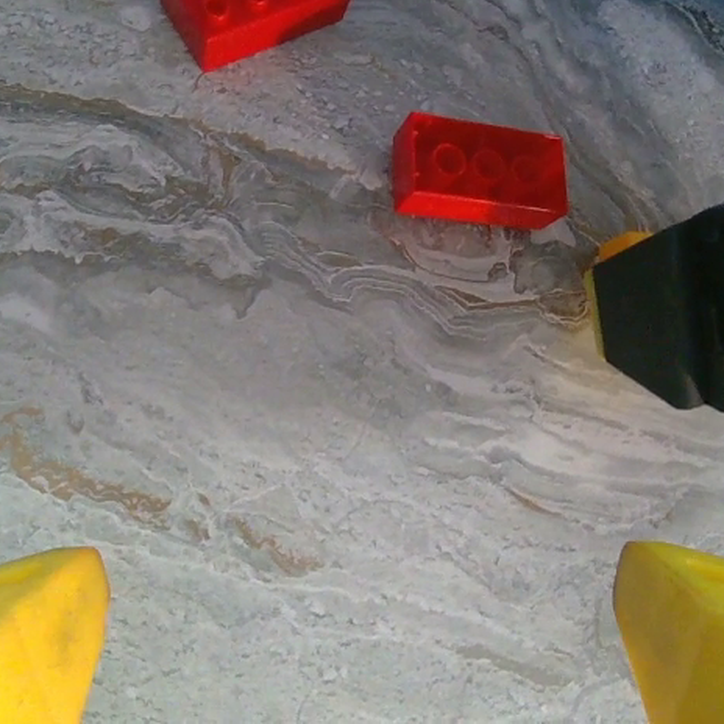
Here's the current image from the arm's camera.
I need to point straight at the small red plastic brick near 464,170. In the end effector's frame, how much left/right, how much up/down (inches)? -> It's 1.5in right and 1.4in up.
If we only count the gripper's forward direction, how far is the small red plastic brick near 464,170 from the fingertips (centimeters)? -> About 16.1cm.
